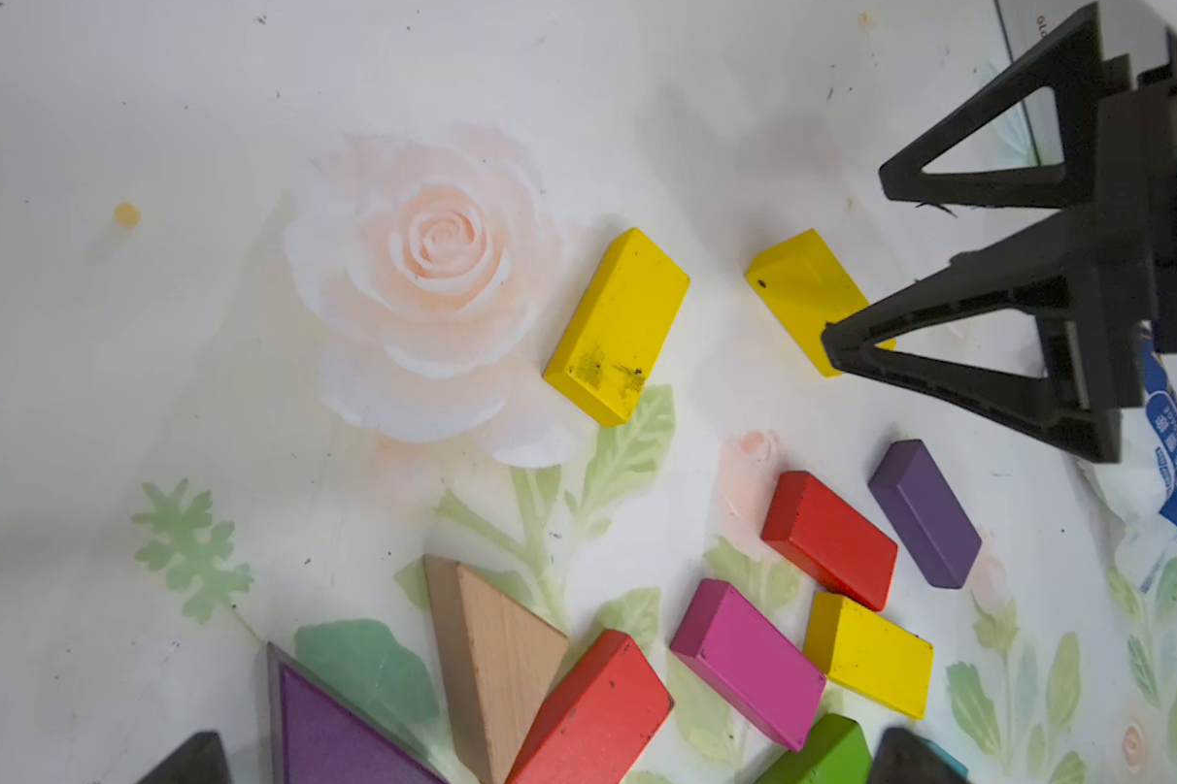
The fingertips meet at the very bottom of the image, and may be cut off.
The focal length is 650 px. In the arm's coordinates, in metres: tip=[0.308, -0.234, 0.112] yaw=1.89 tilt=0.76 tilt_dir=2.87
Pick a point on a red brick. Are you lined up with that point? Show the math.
Red brick: pixel (585, 747)
Going straight down, the gripper lands at: (386, 637)
Offset right in the image ~ 0.058 m
Offset up in the image ~ -0.034 m
Image right, in the arm's axes = (cos(yaw), sin(yaw)) = (cos(1.89), sin(1.89)) = (-0.314, 0.949)
Image up, in the arm's axes = (-sin(yaw), cos(yaw)) = (-0.949, -0.314)
Move = offset right * image right + offset up * image up = 0.058 * (-0.314, 0.949) + (-0.034) * (-0.949, -0.314) = (0.014, 0.066) m
New position = tip + move = (0.308, -0.234) + (0.014, 0.066) = (0.322, -0.168) m
Length of the move = sqrt(0.014**2 + 0.066**2) = 0.067 m
Lined up (within 0.02 m)? 0.067 >= 0.02, so no
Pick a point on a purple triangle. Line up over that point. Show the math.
Purple triangle: pixel (342, 767)
Going straight down, the gripper lands at: (386, 637)
Offset right in the image ~ -0.016 m
Offset up in the image ~ -0.021 m
Image right, in the arm's axes = (cos(yaw), sin(yaw)) = (cos(1.89), sin(1.89)) = (-0.314, 0.949)
Image up, in the arm's axes = (-sin(yaw), cos(yaw)) = (-0.949, -0.314)
Move = offset right * image right + offset up * image up = -0.016 * (-0.314, 0.949) + (-0.021) * (-0.949, -0.314) = (0.025, -0.009) m
New position = tip + move = (0.308, -0.234) + (0.025, -0.009) = (0.333, -0.243) m
Length of the move = sqrt(0.025**2 + (-0.009)**2) = 0.027 m
Lined up before the move (within 0.02 m)? 0.027 >= 0.02, so no
